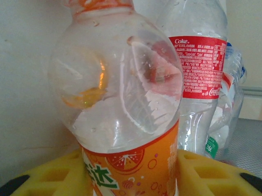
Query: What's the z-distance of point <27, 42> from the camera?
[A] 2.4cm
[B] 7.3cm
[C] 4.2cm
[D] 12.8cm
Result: [B]
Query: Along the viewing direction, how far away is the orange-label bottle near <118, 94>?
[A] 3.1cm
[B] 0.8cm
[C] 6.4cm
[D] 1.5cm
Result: [C]
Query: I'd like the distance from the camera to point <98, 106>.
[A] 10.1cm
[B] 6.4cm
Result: [B]
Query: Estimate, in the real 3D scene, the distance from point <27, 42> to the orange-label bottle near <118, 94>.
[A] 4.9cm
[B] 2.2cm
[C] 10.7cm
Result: [A]
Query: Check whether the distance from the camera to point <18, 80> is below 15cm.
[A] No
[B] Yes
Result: [B]
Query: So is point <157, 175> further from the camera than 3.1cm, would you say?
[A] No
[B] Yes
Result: [B]
